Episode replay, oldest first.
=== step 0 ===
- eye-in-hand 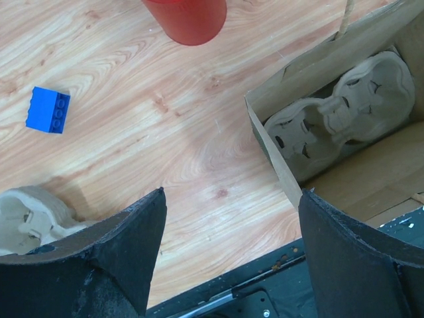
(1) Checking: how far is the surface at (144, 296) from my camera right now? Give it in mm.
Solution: 115
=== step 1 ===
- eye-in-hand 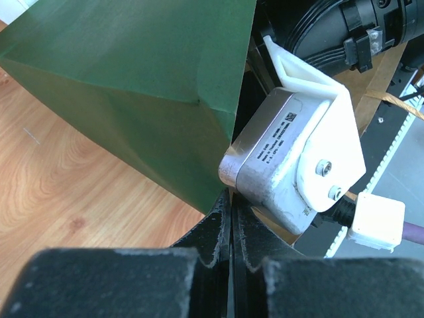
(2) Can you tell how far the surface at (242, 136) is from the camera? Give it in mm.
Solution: 106
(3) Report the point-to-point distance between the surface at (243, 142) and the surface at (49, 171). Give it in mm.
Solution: 280
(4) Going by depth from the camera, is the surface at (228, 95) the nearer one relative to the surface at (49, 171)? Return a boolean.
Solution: true
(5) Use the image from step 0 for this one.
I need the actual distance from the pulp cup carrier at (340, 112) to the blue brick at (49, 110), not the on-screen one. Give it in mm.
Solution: 428
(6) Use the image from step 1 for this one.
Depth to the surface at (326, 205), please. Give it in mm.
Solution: 100
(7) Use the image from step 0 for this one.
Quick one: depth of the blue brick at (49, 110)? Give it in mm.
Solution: 455
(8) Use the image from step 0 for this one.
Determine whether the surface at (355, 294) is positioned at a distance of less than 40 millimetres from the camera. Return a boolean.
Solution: false
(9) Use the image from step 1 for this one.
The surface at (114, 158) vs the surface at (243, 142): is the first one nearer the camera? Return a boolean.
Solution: false
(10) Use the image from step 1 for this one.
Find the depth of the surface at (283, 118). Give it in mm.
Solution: 100
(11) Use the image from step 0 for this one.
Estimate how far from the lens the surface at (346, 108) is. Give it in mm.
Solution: 371
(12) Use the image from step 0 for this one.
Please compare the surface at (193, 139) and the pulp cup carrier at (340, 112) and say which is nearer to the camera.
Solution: pulp cup carrier at (340, 112)
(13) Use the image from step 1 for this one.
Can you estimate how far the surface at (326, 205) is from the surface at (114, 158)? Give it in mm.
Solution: 278
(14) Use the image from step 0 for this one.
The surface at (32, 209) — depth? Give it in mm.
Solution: 420
